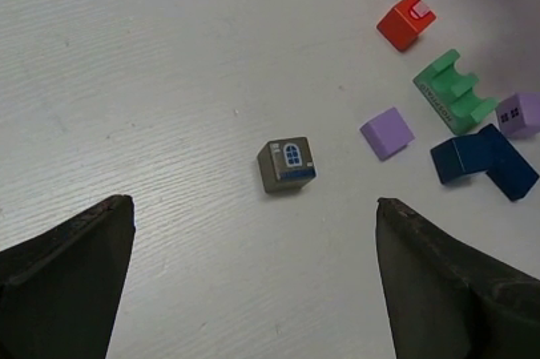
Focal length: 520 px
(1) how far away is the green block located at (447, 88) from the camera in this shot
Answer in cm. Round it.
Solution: 42 cm.
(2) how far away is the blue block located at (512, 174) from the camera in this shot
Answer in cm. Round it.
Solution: 42 cm.
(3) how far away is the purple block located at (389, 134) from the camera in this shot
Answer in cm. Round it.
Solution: 40 cm.
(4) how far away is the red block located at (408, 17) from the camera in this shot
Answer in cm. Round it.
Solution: 42 cm.
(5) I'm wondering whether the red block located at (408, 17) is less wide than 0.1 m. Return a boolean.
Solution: True
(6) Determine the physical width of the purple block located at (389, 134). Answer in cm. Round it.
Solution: 3 cm.
